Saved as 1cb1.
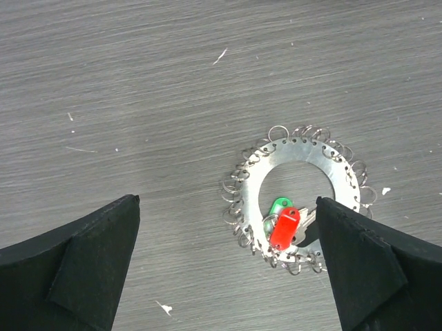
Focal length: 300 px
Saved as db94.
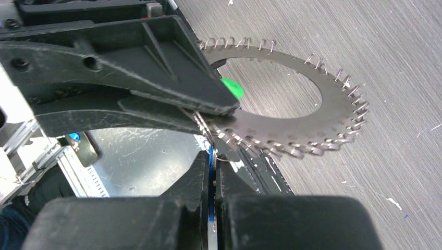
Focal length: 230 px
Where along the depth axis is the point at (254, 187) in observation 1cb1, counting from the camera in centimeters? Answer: approximately 33.5 cm
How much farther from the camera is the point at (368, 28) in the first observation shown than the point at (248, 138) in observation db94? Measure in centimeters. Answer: 21.3 cm
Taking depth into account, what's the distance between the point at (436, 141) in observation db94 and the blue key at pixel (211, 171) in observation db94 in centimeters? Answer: approximately 46.0 cm
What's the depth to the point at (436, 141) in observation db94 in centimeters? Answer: approximately 37.6 cm
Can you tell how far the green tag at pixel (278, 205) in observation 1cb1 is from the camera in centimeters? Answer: approximately 33.2 cm
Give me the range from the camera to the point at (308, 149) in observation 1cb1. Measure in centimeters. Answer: approximately 33.2 cm
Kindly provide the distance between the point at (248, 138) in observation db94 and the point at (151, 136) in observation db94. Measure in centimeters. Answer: approximately 48.4 cm
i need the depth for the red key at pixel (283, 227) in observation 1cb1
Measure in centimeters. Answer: approximately 32.5 cm
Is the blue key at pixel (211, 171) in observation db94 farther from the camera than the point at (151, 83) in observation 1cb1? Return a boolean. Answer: false
